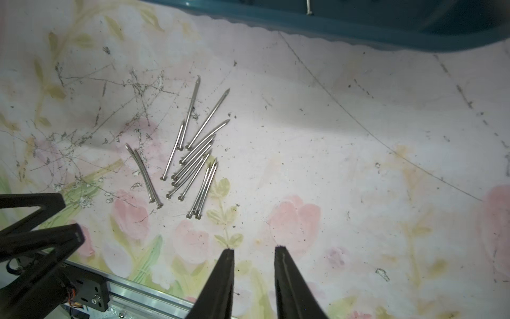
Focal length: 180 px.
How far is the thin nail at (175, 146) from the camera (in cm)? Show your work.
True size ≈ 7.0 cm
Edges: (162, 180), (183, 126)
Size in pixels = √((183 - 162)² + (180 - 126)²) = 58 px
Depth = focal length · true size / size in pixels = 180 · 7.0 / 58 = 21.7 cm
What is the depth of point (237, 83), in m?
0.167
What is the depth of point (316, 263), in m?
0.203
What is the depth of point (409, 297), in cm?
18.9
